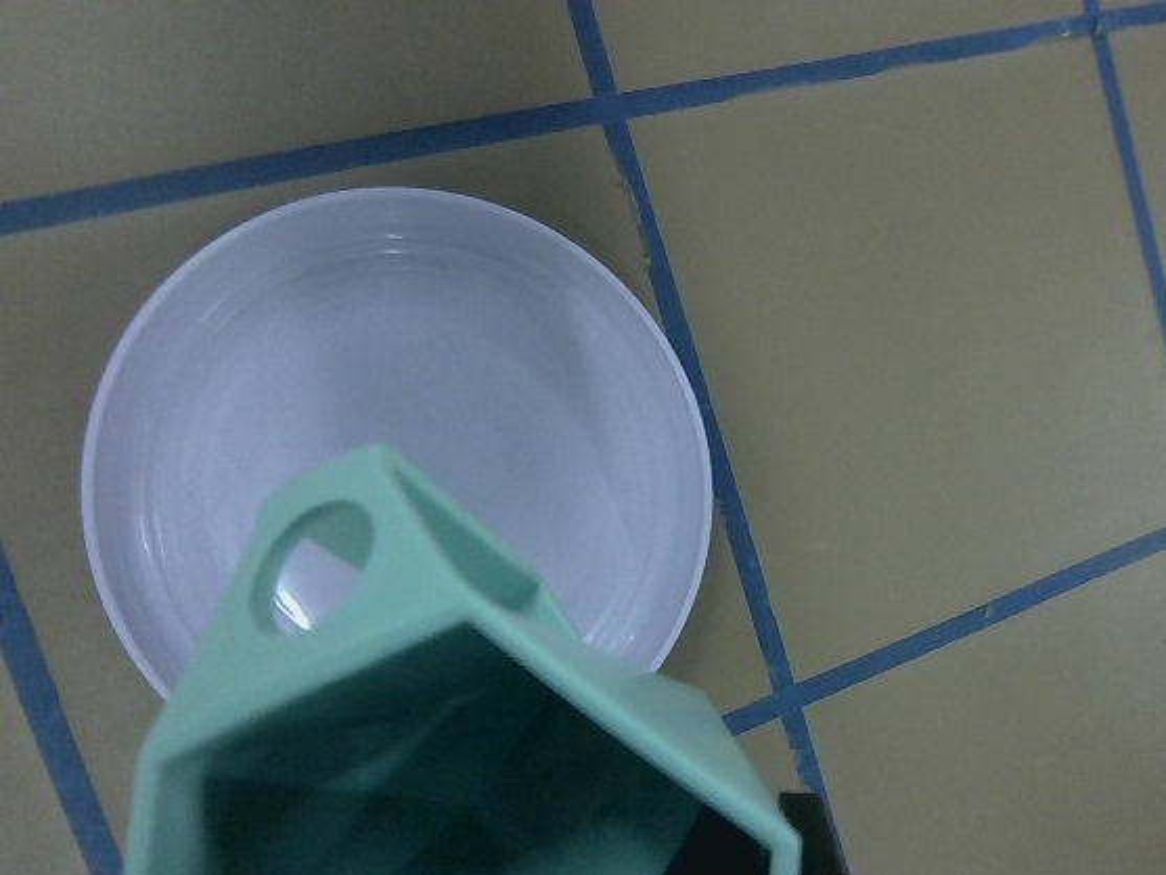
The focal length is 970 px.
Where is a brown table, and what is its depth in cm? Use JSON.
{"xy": [984, 315], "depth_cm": 42.2}
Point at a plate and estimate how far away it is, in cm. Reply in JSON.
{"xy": [693, 461], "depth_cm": 35.2}
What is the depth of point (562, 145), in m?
0.357
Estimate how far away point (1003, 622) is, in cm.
42.7
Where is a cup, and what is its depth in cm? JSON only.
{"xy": [419, 775], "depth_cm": 17.5}
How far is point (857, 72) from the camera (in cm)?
40.0
